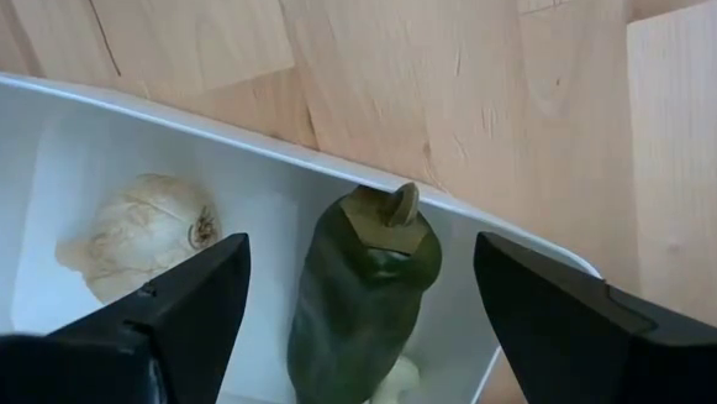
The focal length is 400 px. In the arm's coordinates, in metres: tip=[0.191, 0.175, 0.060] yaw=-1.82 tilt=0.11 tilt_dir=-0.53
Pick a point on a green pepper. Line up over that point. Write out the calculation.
Green pepper: at (363, 288)
Where the gripper would land: (371, 252)
Error right in the picture ≈ -0.002 m
Error up in the picture ≈ -0.013 m
Picture right, in the arm's axes = (cos(yaw), sin(yaw)) = (cos(-1.82), sin(-1.82)) = (-0.247, -0.969)
Picture up, in the arm's axes = (-sin(yaw), cos(yaw)) = (0.969, -0.247)
Move = error right × picture right + error up × picture up = -0.002 × (-0.247, -0.969) + (-0.013) × (0.969, -0.247) = (-0.012, 0.005) m
Goal = tip + move = (0.191, 0.175) + (-0.012, 0.005) = (0.179, 0.180) m
Length of the move = √((-0.012)² + 0.005²) = 0.013 m
Lined up already (within 0.02 m)? 0.013 < 0.02, so yes
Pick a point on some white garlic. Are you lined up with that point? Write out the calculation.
White garlic: at (141, 239)
Where the gripper would land: (371, 252)
Error right in the picture ≈ -0.069 m
Error up in the picture ≈ -0.001 m
Picture right, in the arm's axes = (cos(yaw), sin(yaw)) = (cos(-1.82), sin(-1.82)) = (-0.247, -0.969)
Picture up, in the arm's axes = (-sin(yaw), cos(yaw)) = (0.969, -0.247)
Move = error right × picture right + error up × picture up = -0.069 × (-0.247, -0.969) + (-0.001) × (0.969, -0.247) = (0.016, 0.067) m
Goal = tip + move = (0.191, 0.175) + (0.016, 0.067) = (0.207, 0.242) m
Length of the move = √(0.016² + 0.067²) = 0.069 m
Lined up (within 0.02 m)? 0.069 ≥ 0.02, so no
